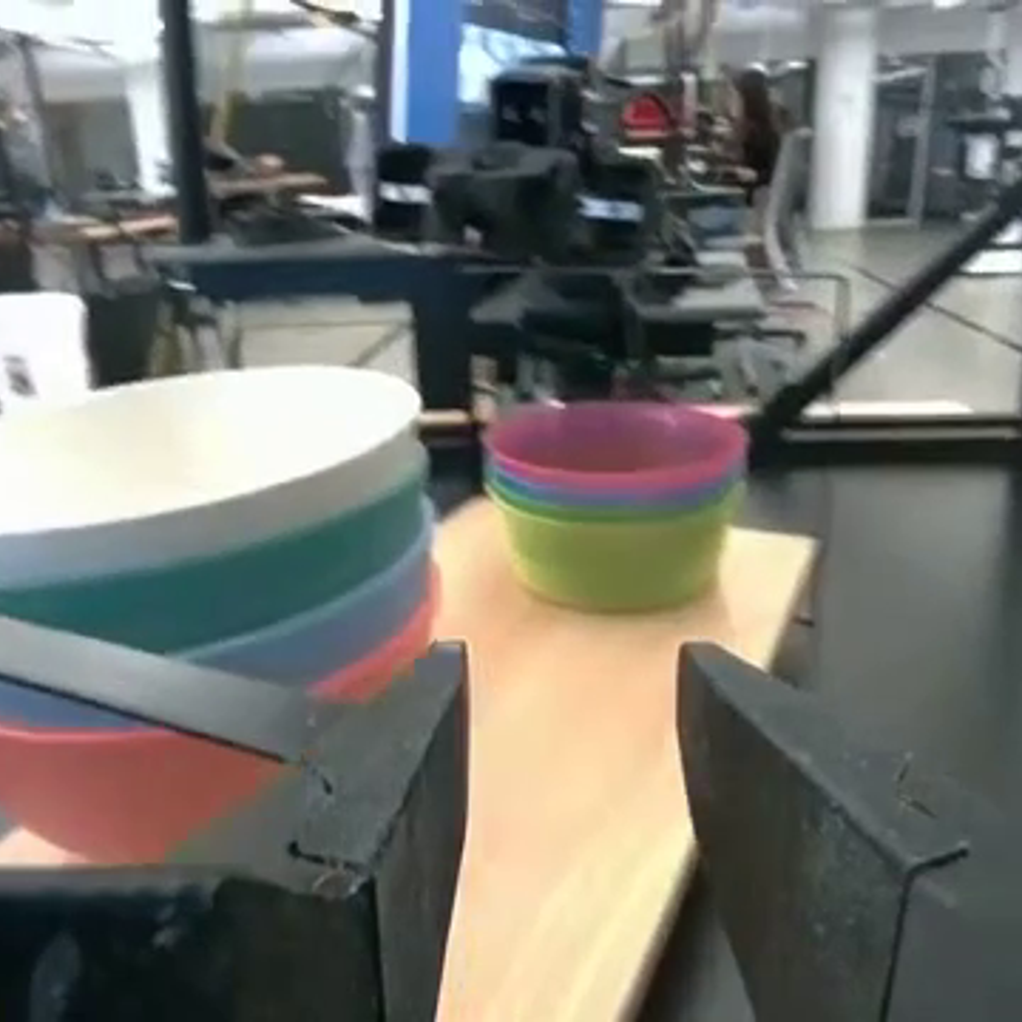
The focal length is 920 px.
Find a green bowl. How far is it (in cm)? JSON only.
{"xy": [600, 566], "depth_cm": 41.1}
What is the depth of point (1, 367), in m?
3.575
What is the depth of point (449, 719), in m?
0.085
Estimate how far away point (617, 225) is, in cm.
54.9
